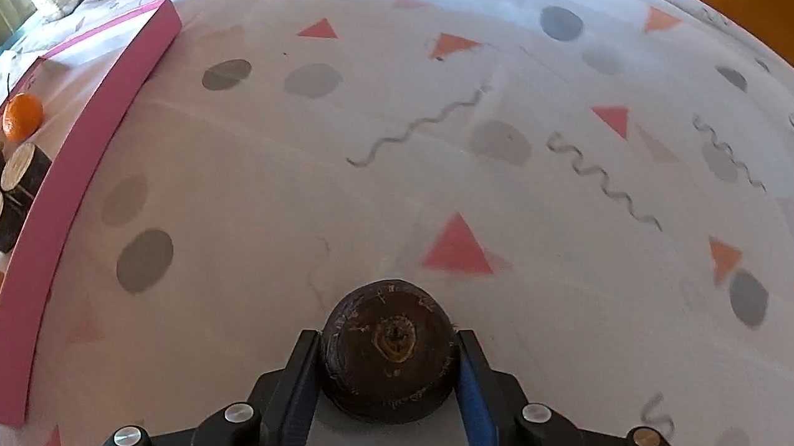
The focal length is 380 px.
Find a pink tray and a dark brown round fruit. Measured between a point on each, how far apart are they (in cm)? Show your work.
Pink tray: at (83, 177), depth ~ 15.8 cm
Dark brown round fruit: at (387, 358), depth ~ 10.2 cm
Gap across the image ~ 17.7 cm
Depth gap = 15.8 - 10.2 = 5.6 cm
Total distance = sqrt(gap across the image**2 + depth gap**2) = sqrt(17.7**2 + 5.6**2) = 18.6 cm
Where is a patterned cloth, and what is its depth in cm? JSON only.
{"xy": [520, 152], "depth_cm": 16.5}
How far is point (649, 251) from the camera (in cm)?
13.7
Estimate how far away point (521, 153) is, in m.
0.165
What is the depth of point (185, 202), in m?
0.156
